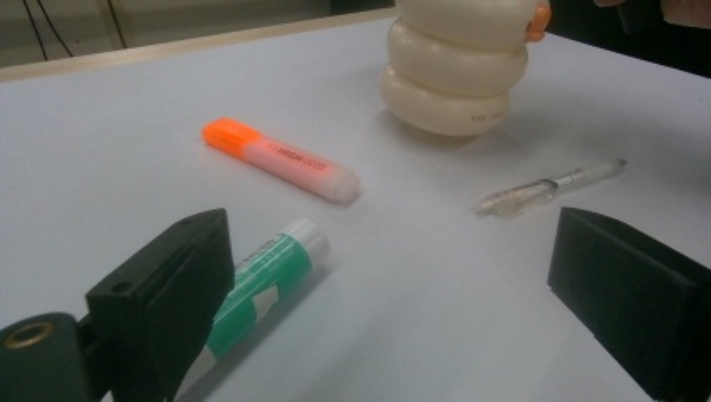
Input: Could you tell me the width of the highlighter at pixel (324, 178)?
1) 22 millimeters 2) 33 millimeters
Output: 1) 22 millimeters
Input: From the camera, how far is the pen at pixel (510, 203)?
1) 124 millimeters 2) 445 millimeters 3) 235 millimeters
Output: 3) 235 millimeters
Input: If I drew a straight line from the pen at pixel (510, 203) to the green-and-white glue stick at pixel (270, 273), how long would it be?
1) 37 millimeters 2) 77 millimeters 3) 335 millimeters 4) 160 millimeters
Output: 4) 160 millimeters
